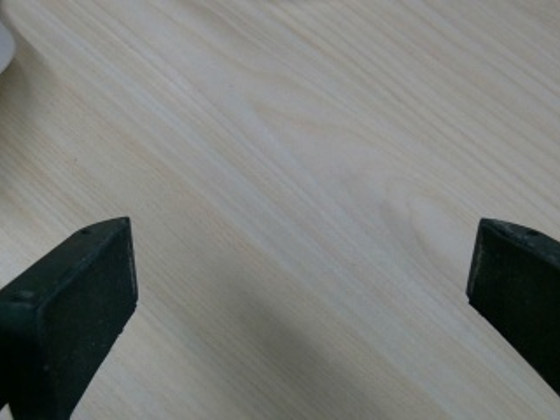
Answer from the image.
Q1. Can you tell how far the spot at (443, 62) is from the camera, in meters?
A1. Roughly 0.217m.

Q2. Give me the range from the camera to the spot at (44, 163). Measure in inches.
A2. It's about 6.6in away.

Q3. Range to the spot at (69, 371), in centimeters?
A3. Somewhere near 6.5cm.

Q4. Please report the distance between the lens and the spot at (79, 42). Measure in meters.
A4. 0.186m from the camera.

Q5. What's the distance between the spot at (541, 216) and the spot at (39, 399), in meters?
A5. Just about 0.223m.

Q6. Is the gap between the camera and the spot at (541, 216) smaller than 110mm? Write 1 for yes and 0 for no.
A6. 0

